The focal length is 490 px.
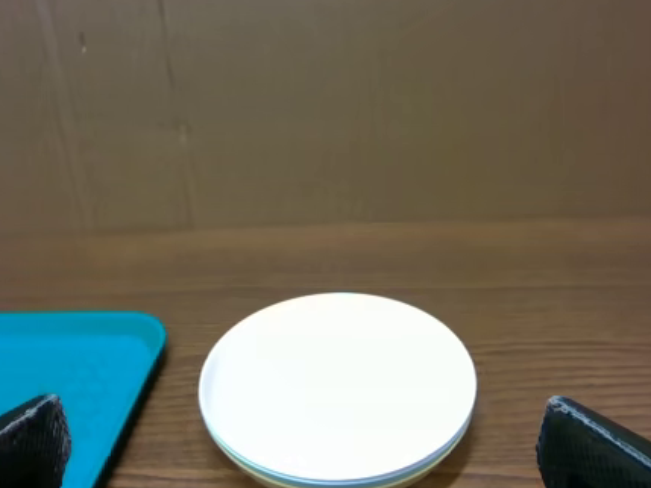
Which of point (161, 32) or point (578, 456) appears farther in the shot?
point (161, 32)

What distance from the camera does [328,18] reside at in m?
0.538

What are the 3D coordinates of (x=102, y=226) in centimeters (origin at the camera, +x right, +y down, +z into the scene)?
(-29.9, -2.3, 64.4)

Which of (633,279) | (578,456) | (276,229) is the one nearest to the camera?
(578,456)

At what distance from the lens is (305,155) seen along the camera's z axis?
1.976 ft

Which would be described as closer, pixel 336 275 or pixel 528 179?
pixel 336 275

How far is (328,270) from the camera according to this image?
20.66 inches

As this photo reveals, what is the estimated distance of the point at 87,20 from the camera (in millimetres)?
539

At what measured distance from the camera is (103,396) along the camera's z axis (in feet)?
1.169

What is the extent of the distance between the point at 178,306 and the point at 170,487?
0.206m

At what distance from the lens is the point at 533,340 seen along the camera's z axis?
0.409 m

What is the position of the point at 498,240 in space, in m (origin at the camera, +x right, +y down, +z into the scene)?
(0.200, -0.005, 0.581)

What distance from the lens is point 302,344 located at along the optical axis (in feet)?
1.264

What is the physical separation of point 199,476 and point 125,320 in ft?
0.599

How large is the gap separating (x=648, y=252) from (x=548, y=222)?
0.112 m

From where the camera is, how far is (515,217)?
0.636 metres

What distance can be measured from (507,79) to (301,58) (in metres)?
0.234

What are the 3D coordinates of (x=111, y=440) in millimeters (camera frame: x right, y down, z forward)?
(-137, 125, 306)

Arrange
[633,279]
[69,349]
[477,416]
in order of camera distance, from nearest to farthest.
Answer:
[477,416]
[69,349]
[633,279]

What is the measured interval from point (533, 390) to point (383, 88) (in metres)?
0.362

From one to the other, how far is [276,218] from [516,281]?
297mm

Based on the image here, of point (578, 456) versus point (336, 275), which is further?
point (336, 275)

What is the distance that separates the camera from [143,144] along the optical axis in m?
0.598
